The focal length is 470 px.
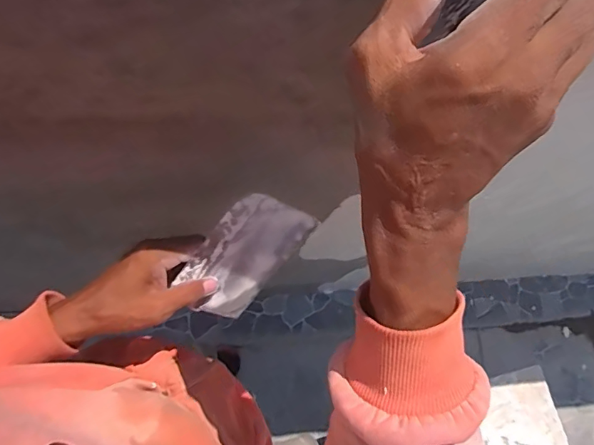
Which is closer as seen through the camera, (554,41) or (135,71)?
(554,41)

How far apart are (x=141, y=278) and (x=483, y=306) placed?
46.84 inches

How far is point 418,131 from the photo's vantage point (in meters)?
0.19

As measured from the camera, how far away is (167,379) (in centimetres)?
50.3

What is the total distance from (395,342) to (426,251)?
0.171 ft

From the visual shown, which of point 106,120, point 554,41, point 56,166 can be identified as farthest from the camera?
point 56,166

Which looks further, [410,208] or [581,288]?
[581,288]

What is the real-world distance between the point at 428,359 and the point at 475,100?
0.14m

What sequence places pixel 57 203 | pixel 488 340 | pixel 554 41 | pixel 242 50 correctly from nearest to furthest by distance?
1. pixel 554 41
2. pixel 242 50
3. pixel 57 203
4. pixel 488 340

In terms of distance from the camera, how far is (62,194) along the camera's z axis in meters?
0.51

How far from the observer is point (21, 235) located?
24.83 inches

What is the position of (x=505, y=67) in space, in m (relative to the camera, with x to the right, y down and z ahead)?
(0.077, -0.058, 0.168)

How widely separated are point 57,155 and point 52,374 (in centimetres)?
18.0

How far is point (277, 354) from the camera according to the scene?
1.36 m

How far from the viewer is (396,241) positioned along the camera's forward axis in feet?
0.71

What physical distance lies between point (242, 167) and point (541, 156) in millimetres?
318

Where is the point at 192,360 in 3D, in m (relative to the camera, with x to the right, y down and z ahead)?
(-0.114, 0.152, 0.535)

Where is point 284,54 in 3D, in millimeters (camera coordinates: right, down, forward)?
(-8, -107, 295)

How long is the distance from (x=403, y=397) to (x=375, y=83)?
0.17 meters

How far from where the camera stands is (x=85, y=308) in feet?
1.36

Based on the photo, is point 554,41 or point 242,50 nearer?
point 554,41

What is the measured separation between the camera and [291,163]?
46.0 centimetres

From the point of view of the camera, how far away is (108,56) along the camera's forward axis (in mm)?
285
